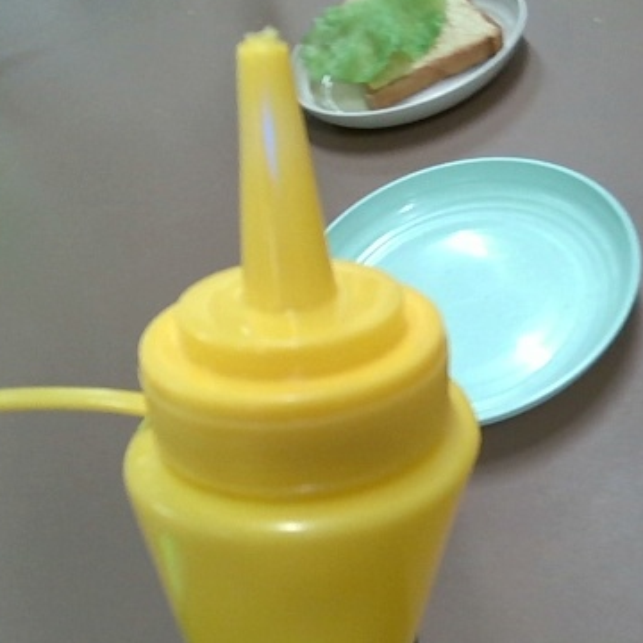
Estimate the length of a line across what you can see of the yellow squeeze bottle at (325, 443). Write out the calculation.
Actual size ≈ 3.7 cm
Opposite edges: (144, 387), (463, 486)
Size in pixels = √((463 − 144)² + (486 − 387)²) = 334 px
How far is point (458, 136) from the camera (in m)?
0.498
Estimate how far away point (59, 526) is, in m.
0.391
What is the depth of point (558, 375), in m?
0.339
